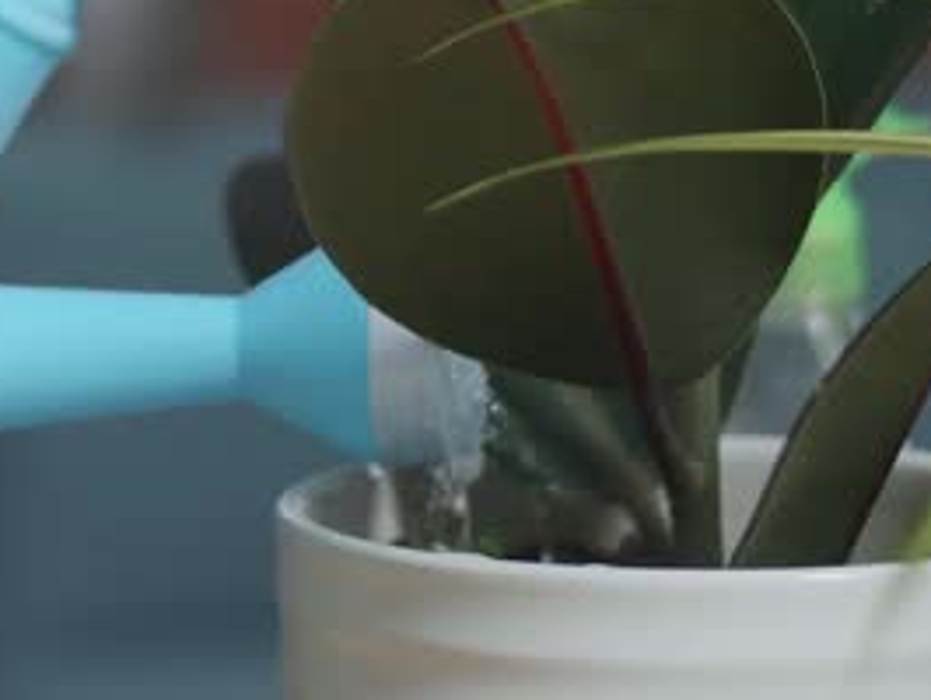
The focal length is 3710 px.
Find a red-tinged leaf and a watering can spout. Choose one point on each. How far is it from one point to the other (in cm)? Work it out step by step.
Red-tinged leaf: pixel (547, 103), depth ≈ 81.2 cm
Watering can spout: pixel (120, 365), depth ≈ 94.4 cm
Gap across the image ≈ 11.4 cm
Depth gap = 94.4 - 81.2 = 13.2 cm
Straight-line distance = √(gap across the image² + depth gap²) = √(11.4² + 13.2²) = 17.4 cm
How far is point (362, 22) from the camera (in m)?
0.798
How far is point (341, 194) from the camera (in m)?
0.823
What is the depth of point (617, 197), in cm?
82.4
